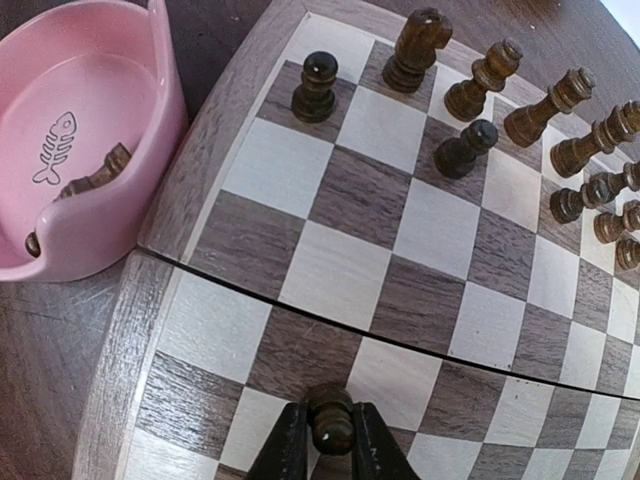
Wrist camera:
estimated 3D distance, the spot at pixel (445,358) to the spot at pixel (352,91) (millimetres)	105
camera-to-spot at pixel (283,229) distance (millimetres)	109
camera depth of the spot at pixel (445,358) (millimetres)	109
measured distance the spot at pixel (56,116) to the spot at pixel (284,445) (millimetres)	167
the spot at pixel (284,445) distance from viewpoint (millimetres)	69
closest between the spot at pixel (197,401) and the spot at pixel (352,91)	spot at pixel (197,401)
